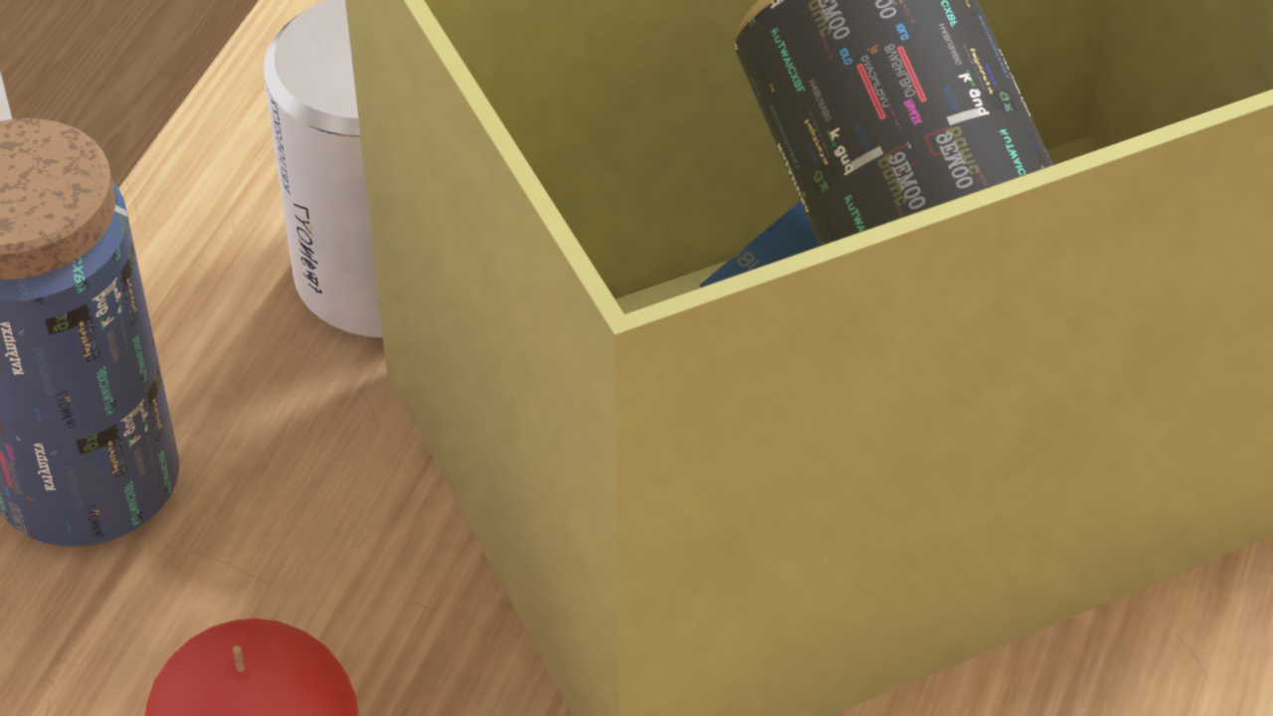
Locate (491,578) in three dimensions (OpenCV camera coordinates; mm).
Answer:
(-49, 75, 868)

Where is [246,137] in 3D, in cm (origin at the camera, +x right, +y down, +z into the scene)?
(-15.4, -8.7, 101.2)

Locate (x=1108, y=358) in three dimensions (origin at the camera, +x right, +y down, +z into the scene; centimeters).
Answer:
(13.9, 0.0, 75.4)

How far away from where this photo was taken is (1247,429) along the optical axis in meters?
0.820

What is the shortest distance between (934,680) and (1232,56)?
0.800 ft

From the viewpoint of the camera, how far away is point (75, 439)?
32.64 inches

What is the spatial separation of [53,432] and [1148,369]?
0.347m

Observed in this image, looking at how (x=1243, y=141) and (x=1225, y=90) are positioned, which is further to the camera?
(x=1225, y=90)

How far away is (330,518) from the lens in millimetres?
885

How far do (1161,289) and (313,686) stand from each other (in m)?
0.278

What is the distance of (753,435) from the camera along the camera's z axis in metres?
0.702

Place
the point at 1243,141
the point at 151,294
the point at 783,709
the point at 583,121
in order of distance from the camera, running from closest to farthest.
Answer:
1. the point at 1243,141
2. the point at 783,709
3. the point at 583,121
4. the point at 151,294

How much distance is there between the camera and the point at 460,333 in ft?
2.627

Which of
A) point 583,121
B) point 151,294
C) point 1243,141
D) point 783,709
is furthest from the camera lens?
point 151,294

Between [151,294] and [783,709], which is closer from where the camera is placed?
[783,709]

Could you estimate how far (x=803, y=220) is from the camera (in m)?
0.839

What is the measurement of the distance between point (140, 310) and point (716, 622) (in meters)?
0.215

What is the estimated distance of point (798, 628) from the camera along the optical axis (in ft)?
2.572

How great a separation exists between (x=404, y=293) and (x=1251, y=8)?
30.4 cm

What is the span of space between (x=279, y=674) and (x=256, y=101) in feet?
1.072

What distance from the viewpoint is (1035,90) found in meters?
0.973

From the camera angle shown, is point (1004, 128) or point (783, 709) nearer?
point (1004, 128)

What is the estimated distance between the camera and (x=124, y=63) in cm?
229.7
